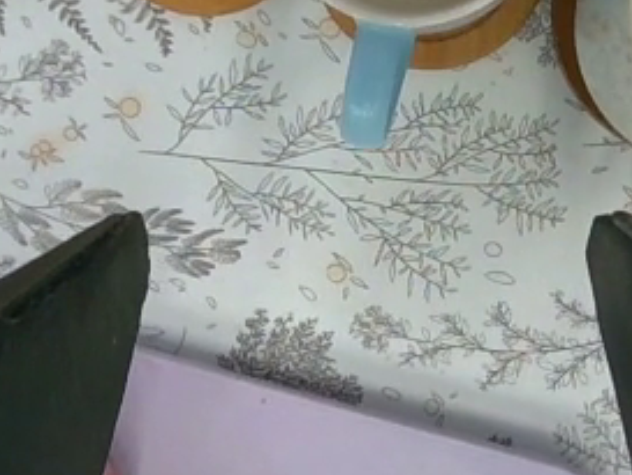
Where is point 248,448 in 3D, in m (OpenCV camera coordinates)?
(-0.026, 0.083, 0.377)

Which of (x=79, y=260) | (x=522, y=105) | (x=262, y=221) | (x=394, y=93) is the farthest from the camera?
(x=262, y=221)

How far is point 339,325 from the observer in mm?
366

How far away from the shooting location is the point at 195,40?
361 millimetres

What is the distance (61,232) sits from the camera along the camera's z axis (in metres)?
0.382

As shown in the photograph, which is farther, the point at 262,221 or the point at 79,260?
the point at 262,221

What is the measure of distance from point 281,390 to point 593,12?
0.188 m

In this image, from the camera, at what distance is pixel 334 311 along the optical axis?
36.6 cm

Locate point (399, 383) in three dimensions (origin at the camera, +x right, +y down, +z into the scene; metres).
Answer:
(0.033, 0.056, 0.365)

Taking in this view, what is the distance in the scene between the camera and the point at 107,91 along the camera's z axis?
370 millimetres

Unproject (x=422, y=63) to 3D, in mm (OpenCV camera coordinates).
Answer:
(41, -66, 340)

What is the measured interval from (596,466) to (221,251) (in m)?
0.168

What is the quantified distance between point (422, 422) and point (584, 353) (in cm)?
6.9

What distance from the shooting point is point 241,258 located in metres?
0.370

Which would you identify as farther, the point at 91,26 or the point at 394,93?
the point at 91,26

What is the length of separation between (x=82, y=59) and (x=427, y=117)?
14.3 cm

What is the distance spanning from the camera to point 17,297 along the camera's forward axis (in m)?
0.107

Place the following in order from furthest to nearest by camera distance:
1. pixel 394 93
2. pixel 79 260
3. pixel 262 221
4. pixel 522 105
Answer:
pixel 262 221 → pixel 522 105 → pixel 394 93 → pixel 79 260

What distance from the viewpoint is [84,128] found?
0.374 meters

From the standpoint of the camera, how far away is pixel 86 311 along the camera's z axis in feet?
0.400

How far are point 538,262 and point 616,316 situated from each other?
21.7 centimetres

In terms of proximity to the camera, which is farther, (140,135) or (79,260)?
(140,135)

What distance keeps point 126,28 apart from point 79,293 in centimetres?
26.7
